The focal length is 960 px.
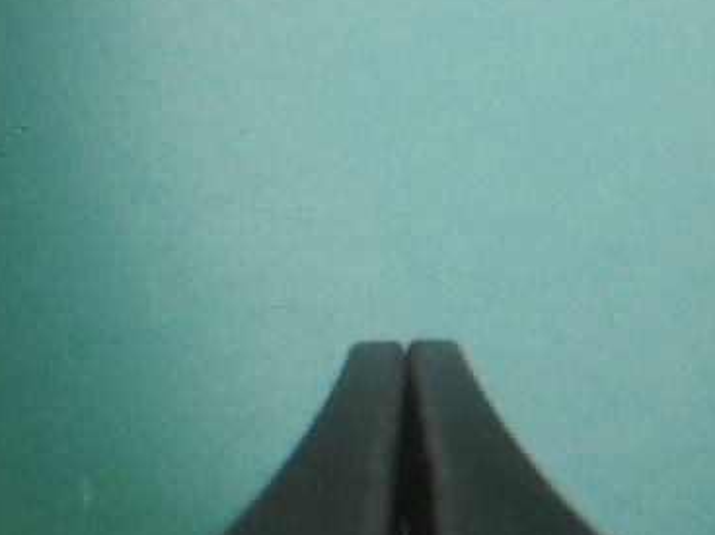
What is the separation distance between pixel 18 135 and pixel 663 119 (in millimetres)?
275

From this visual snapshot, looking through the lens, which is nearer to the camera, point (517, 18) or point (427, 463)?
point (427, 463)

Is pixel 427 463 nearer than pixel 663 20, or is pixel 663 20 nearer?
pixel 427 463

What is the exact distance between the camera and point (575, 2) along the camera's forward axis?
1.432 ft

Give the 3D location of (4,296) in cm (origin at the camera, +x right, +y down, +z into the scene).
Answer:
(-13.2, 1.0, 37.5)

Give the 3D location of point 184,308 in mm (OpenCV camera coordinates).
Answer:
(-66, 15, 379)

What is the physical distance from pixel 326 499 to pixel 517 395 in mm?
304

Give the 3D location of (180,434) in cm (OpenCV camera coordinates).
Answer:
(-6.4, 6.0, 36.6)

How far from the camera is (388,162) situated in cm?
40.4

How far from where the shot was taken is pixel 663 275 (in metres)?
0.400

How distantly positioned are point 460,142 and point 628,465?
14.6 cm

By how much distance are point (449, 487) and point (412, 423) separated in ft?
0.045

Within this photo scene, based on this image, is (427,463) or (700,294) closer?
(427,463)

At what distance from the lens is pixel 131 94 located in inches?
15.93

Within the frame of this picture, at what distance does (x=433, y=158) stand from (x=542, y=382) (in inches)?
4.03

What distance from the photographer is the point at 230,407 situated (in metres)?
0.370

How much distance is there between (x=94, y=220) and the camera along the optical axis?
38.7cm

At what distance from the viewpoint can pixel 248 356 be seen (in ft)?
1.233

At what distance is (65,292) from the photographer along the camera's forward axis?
377 mm

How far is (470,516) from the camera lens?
8.1cm

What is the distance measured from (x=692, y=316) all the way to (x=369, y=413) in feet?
1.074
